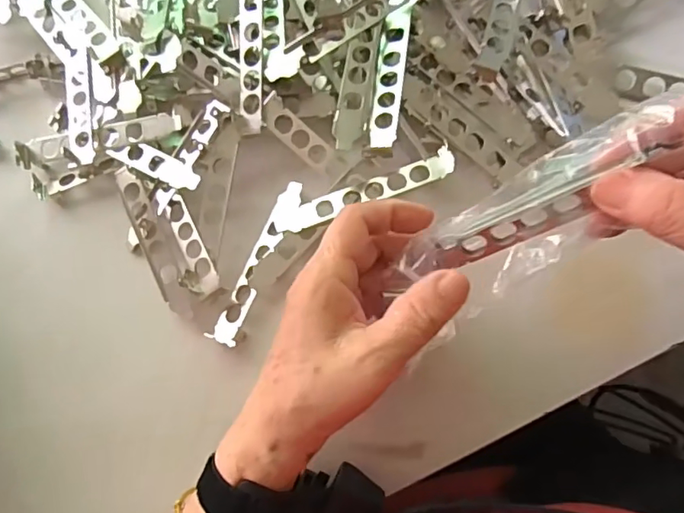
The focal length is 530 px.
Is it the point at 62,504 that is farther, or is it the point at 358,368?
the point at 62,504

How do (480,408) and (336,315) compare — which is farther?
(480,408)

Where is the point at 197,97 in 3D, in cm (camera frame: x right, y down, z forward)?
(-10.4, -11.2, 38.0)

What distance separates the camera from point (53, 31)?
1.262 ft

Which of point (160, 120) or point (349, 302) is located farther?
point (160, 120)

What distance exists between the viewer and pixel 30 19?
384mm

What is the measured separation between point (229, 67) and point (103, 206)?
0.137 m

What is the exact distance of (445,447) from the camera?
0.343m

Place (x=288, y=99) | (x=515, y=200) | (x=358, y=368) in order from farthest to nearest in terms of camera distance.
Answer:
(x=288, y=99), (x=515, y=200), (x=358, y=368)

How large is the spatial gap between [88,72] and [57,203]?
0.317ft

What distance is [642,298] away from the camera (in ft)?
1.186

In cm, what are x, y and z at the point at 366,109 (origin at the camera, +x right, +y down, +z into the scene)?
(1.3, -9.3, 35.8)

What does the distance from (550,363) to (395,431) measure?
0.107 meters

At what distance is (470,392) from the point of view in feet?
1.156

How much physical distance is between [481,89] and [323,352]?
228mm

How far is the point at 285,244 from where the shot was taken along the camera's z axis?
0.359 meters

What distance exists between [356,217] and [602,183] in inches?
4.53

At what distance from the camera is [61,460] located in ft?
1.184

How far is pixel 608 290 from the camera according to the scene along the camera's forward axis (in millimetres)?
361

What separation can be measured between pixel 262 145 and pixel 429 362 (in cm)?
18.5

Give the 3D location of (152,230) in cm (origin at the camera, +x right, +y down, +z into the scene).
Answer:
(-13.3, -1.7, 35.8)

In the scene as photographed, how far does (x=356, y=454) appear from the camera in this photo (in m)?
0.331

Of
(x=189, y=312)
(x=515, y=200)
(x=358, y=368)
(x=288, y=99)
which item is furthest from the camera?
(x=288, y=99)
